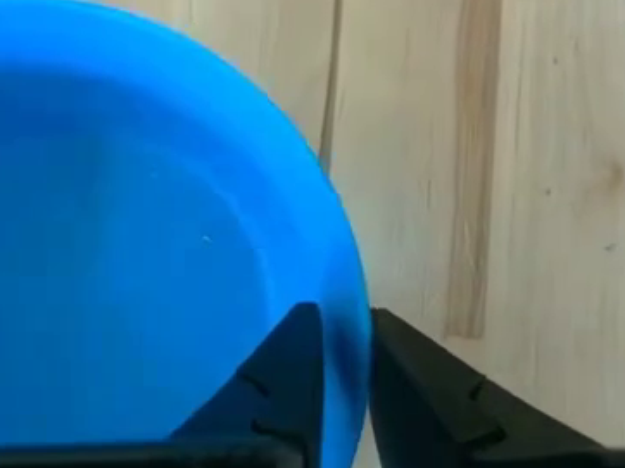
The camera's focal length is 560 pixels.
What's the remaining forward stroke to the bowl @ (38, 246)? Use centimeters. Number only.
2.4
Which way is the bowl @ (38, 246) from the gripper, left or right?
left
